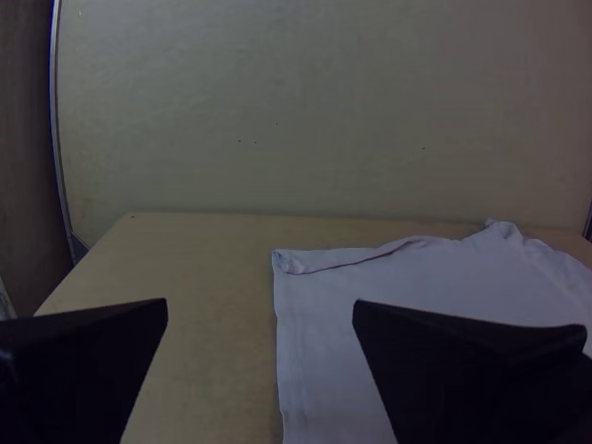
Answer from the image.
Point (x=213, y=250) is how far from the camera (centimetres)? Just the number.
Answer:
42.1
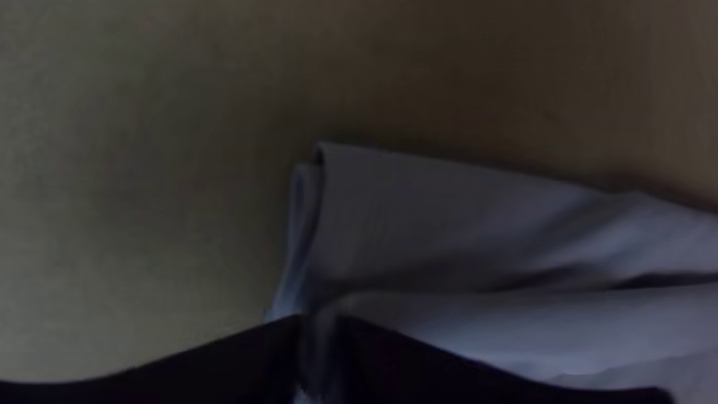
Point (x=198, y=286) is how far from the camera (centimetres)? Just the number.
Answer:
12.5
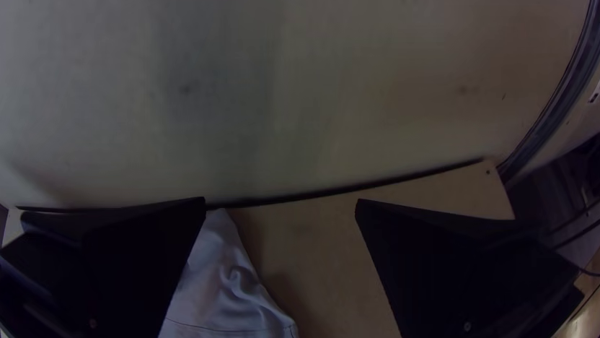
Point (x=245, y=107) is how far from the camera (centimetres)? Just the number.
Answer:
19.8
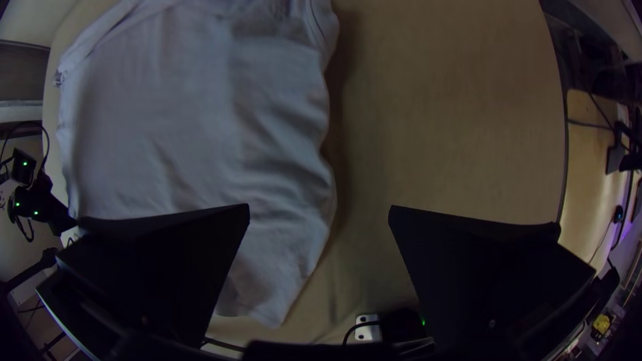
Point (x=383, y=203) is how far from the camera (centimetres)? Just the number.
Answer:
21.2
